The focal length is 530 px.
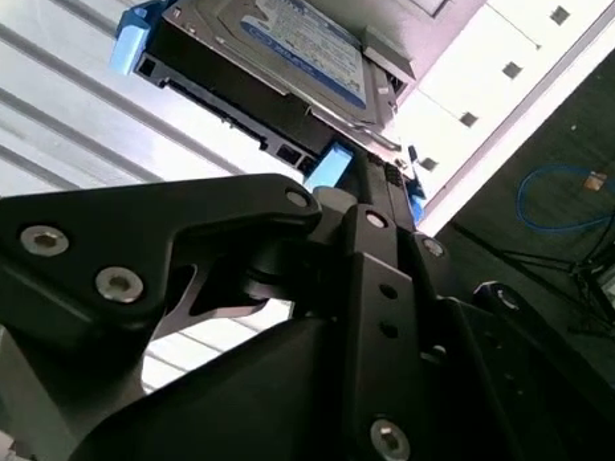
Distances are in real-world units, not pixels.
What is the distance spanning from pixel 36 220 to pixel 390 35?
263 millimetres

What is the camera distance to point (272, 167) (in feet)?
1.188

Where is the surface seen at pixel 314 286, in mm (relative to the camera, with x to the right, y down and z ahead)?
(2, 12, 114)

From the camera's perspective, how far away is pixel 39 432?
73 millimetres

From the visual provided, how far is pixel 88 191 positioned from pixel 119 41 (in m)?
0.088

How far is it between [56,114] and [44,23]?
58 millimetres

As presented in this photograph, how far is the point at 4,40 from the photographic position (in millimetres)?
324

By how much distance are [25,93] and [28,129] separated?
25 mm

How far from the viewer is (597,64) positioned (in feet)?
1.016

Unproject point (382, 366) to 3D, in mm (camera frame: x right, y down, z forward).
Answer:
(11, 20, 78)

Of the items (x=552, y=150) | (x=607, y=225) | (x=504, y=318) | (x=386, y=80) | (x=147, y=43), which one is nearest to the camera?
(x=504, y=318)

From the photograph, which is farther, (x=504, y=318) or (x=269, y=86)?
(x=269, y=86)

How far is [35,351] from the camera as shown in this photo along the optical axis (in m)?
0.075

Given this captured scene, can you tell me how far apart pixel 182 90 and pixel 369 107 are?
76 mm

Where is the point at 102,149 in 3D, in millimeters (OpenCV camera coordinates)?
(-139, -55, 361)

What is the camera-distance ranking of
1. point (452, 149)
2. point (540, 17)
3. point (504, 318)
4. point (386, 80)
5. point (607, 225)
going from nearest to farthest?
point (504, 318), point (386, 80), point (540, 17), point (452, 149), point (607, 225)

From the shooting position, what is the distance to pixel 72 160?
1.204 ft

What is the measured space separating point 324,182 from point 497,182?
114.1cm

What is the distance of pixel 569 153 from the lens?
3.867 ft

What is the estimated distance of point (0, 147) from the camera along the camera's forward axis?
364mm

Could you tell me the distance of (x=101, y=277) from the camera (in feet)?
0.246

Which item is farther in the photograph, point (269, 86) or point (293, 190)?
point (269, 86)

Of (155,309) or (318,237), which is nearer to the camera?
(155,309)
